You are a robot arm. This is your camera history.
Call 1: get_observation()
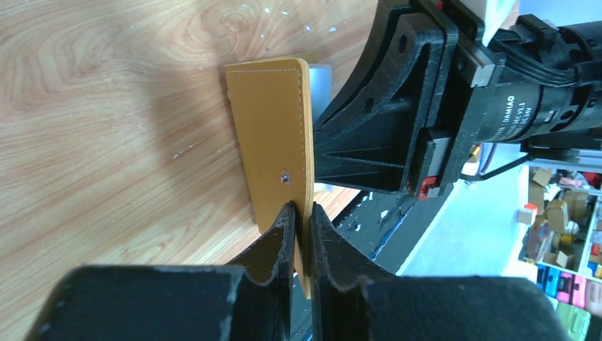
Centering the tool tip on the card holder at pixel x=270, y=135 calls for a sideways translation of 0.016 m to the left.
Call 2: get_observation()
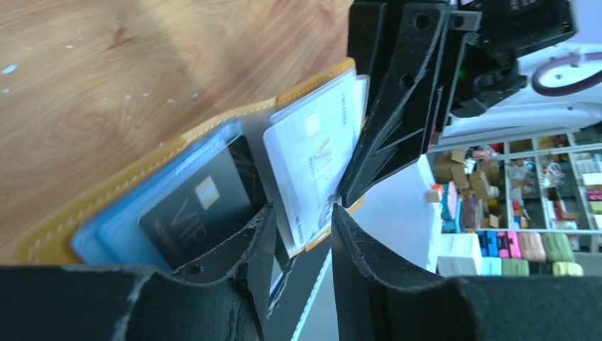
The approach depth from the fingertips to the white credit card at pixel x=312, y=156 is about 0.025 m.
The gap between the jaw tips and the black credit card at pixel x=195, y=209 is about 0.052 m.
